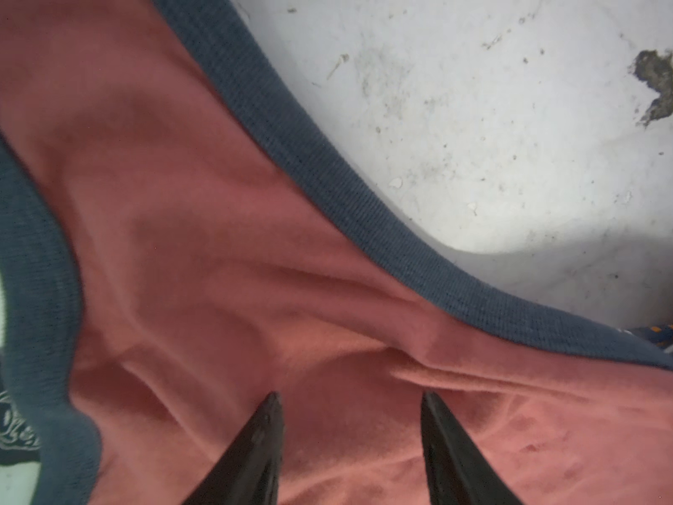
the point at (85,255) depth (from camera): 0.09 metres
the point at (60,318) depth (from camera): 0.10 metres
the point at (59,442) depth (from camera): 0.10 metres
the point at (561,489) depth (from camera): 0.14 metres
